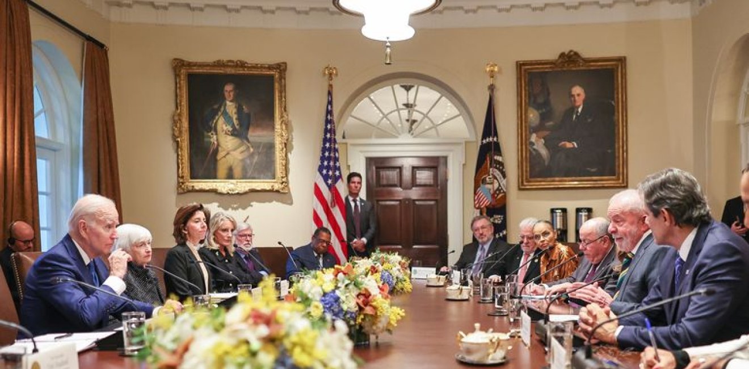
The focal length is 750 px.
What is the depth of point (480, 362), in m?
2.277
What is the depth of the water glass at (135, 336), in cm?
254.1
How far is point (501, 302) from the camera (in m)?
3.654
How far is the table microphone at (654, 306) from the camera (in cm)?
200.4
